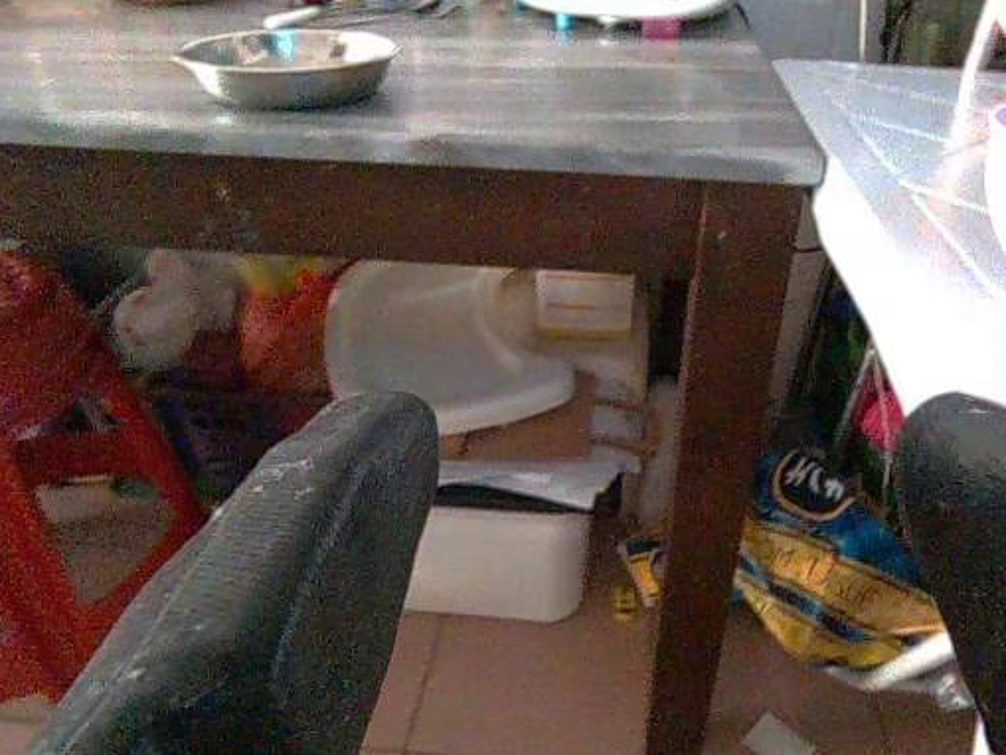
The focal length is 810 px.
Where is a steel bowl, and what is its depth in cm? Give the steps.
Pixel: (327, 78)
Endpoints: (188, 69), (386, 69)
Apparent span = 386 - 188 = 198 px
Actual span ≈ 11.7 cm
Depth = focal length · actual span / apparent span = 810 · 11.7 / 198 = 47.9 cm
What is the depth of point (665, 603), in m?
0.723
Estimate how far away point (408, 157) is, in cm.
47.2
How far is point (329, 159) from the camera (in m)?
0.476
